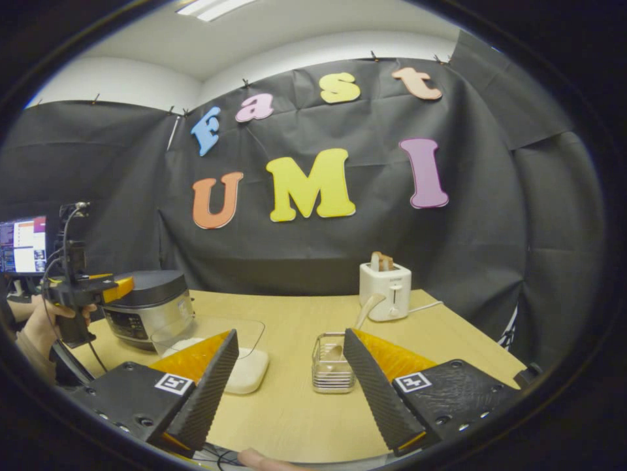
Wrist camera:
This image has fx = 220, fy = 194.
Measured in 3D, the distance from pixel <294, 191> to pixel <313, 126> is 37 centimetres.
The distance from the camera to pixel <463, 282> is 66 centimetres.
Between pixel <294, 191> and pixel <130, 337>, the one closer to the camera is pixel <130, 337>.
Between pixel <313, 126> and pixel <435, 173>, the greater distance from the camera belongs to pixel <313, 126>.
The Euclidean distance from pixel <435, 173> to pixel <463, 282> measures 47 centimetres.
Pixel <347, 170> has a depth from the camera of 81 centimetres.
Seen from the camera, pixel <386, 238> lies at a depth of 76 centimetres.
